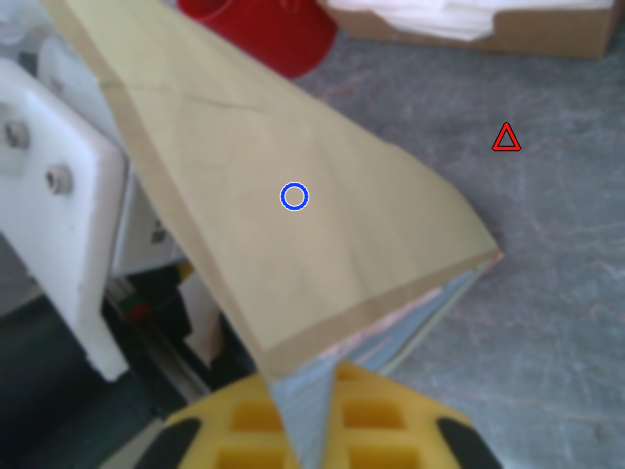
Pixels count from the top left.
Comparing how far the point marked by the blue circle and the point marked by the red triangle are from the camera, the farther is the point marked by the red triangle.
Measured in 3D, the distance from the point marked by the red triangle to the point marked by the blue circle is 251 millimetres.
